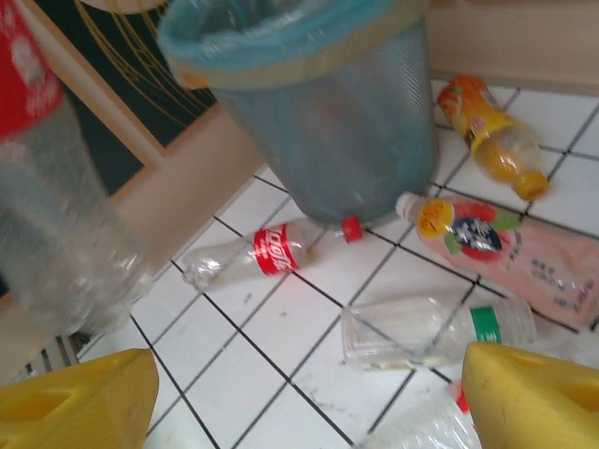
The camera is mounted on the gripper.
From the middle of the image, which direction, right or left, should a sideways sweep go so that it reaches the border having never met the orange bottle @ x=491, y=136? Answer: Left.
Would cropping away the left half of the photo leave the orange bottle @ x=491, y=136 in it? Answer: Yes.
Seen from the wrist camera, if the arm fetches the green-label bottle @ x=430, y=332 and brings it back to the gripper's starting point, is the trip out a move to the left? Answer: No.
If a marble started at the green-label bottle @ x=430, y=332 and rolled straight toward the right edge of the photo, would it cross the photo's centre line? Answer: No.
